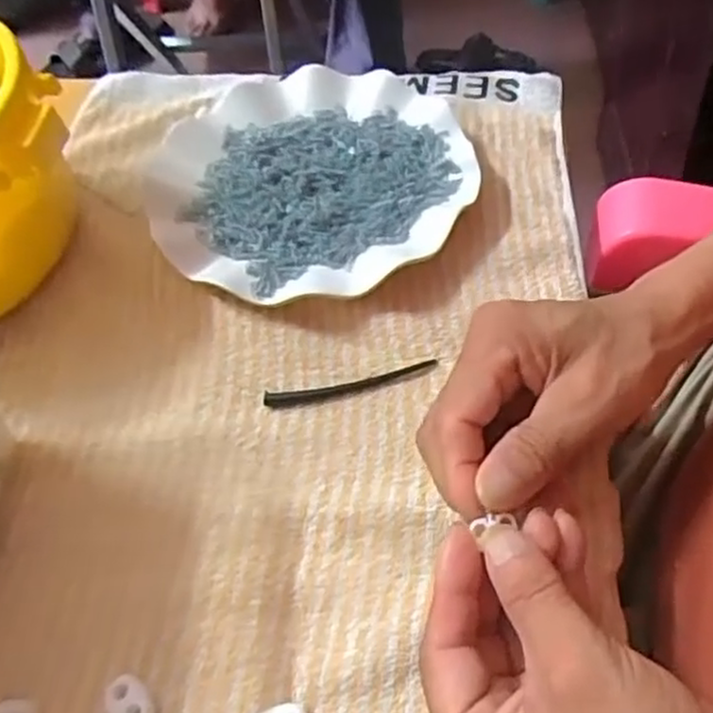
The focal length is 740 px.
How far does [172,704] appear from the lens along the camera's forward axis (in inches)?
12.32

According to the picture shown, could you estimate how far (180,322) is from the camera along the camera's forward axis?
16.32 inches

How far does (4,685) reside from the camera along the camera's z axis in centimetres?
32.8

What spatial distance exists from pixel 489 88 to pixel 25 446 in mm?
346

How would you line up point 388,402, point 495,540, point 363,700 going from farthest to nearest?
point 388,402
point 363,700
point 495,540

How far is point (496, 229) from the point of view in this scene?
0.41 m

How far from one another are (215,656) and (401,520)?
0.09 meters

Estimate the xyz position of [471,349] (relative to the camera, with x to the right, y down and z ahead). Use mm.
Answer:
(47, -3, 290)

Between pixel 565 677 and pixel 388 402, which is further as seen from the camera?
pixel 388 402

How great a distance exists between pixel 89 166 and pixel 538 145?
283mm

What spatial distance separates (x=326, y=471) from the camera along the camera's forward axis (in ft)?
1.17

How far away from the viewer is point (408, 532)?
0.33 m

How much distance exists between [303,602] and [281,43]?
1.08 m

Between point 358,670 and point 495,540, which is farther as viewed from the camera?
point 358,670

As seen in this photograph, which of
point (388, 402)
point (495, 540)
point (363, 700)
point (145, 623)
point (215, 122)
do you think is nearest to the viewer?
point (495, 540)

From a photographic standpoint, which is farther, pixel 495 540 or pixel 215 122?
pixel 215 122

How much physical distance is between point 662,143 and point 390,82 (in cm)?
72.0

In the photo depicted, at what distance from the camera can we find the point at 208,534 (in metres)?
0.35

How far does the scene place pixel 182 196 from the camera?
0.45 metres

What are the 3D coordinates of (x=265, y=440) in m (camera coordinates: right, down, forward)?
(-0.040, 0.040, 0.373)

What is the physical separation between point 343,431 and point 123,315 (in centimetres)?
14.4

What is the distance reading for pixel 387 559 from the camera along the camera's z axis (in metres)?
0.33

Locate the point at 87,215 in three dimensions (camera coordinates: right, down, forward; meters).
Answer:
(-0.152, -0.084, 0.467)
